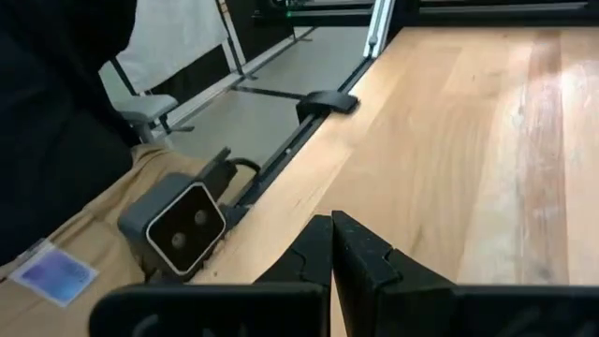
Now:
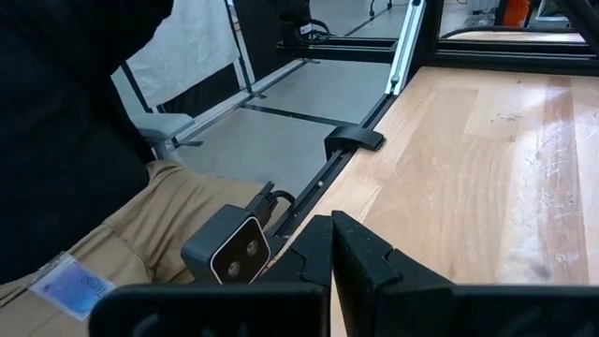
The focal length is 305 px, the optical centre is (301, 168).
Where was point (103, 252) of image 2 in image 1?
[85, 238]
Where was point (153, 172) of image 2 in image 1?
[137, 156]
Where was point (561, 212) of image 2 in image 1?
[541, 166]
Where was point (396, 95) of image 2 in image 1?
[374, 57]
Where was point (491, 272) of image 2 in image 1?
[463, 236]
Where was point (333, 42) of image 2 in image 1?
[312, 8]
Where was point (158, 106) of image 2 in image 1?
[146, 91]
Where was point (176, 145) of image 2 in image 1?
[168, 131]
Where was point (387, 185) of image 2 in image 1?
[358, 149]
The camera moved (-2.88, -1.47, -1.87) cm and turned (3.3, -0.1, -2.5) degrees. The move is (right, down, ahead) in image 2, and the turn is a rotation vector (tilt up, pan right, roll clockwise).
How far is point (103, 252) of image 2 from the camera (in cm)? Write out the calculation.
Same point in image 1: (85, 238)
Lens distortion: small
Without the rotation = (85, 238) rotated by (-3.3, 0.1, 2.5) degrees = (79, 247)
Parallax in x = 79 - 103 = -24 px
Pixels from centre = 79 - 301 = -222 px
Depth = (focal length * move right - pixels from centre * move ahead) / parallax = (305 * (-2.88) - (-222) * (-1.87)) / (-24) = (-878.4 - 415.14) / (-24) = -1293.54 / (-24) = 53.9 cm
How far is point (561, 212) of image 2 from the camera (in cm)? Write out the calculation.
Same point in image 1: (541, 166)
Lens distortion: small
Without the rotation = (541, 166) rotated by (-3.3, 0.1, 2.5) degrees = (542, 194)
Parallax in x = 542 - 561 = -19 px
Pixels from centre = 542 - 301 = 241 px
Depth = (focal length * move right - pixels from centre * move ahead) / parallax = (305 * (-2.88) - 241 * (-1.87)) / (-19) = (-878.4 - (-450.67)) / (-19) = -427.73 / (-19) = 22.5 cm
